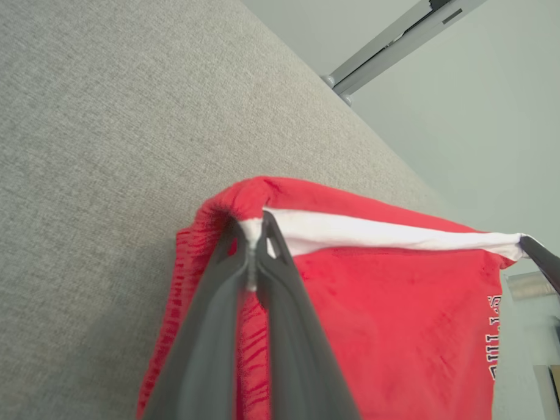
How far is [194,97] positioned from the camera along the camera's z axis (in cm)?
18.6

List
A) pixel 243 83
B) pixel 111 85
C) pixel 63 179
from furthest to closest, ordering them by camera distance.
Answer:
pixel 243 83
pixel 111 85
pixel 63 179

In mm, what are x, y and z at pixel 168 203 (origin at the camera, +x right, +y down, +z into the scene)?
(-57, -4, 149)

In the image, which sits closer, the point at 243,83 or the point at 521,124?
the point at 243,83

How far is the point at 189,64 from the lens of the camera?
19.4 cm

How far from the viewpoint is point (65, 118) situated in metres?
0.126

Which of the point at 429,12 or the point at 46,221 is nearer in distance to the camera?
the point at 46,221

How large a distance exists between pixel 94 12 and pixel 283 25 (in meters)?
0.551

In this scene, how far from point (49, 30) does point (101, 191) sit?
0.301ft

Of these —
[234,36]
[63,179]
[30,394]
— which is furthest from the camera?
[234,36]

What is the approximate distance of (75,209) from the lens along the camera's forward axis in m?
0.118

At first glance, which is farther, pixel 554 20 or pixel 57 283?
pixel 554 20

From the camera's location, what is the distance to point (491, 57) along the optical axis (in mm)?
621

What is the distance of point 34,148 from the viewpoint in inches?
4.48

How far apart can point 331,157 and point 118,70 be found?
0.190 meters

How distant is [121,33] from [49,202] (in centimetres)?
11.5

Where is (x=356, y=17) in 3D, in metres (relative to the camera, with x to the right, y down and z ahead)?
(0.153, -0.384, 0.595)

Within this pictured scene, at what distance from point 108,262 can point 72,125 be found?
0.221 feet

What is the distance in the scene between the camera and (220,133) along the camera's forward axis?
0.626 ft

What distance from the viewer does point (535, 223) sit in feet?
3.165

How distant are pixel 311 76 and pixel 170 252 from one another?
0.905ft

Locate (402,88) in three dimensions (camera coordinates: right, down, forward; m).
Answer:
(0.277, -0.277, 0.700)

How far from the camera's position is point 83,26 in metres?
0.148
